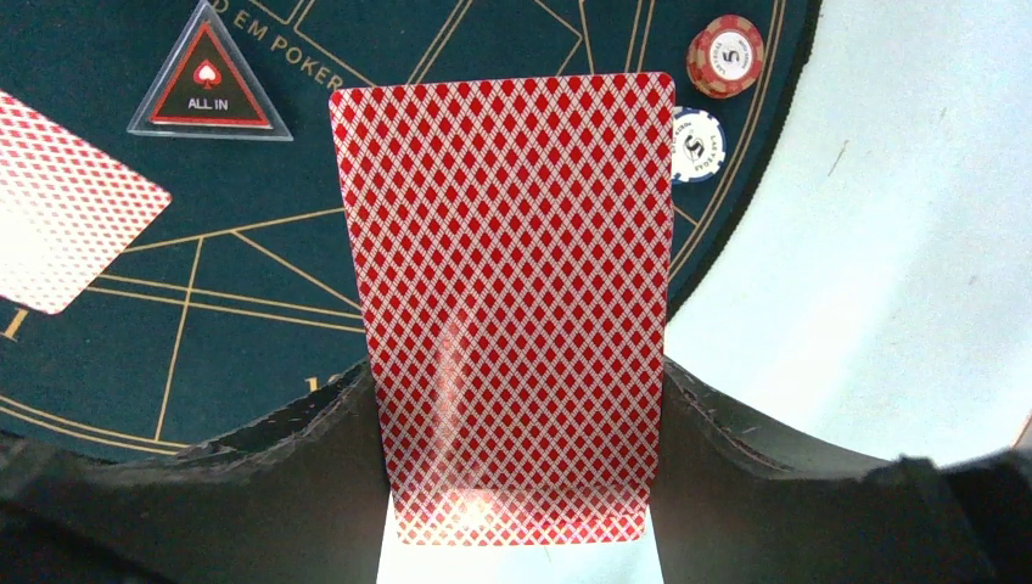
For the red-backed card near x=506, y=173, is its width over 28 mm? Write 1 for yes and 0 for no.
1
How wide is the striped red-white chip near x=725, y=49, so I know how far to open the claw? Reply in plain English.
The span of the striped red-white chip near x=725, y=49 from edge to edge is 47 mm.
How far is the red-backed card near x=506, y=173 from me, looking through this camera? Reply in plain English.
The camera depth at the red-backed card near x=506, y=173 is 97 mm.
